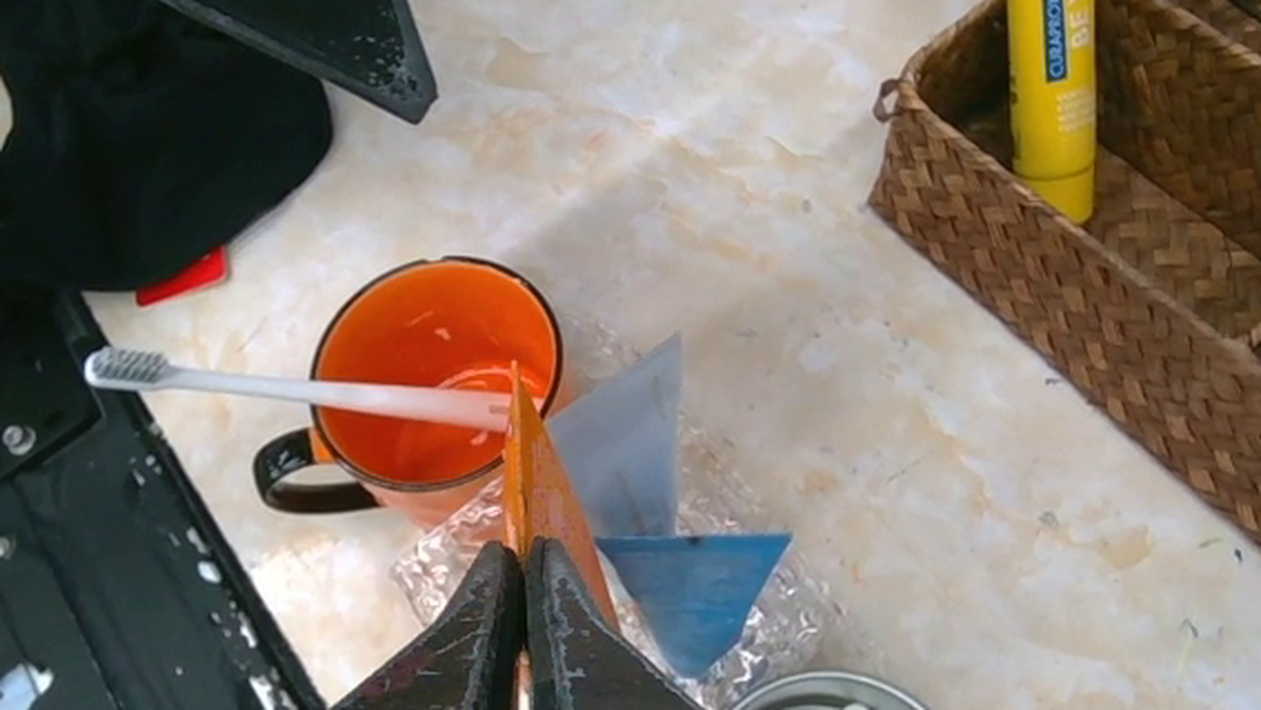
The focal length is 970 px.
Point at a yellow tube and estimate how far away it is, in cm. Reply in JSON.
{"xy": [1059, 87], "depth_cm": 35.8}
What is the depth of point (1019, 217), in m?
0.34
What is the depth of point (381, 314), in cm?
35.0
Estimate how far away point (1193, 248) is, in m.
0.39
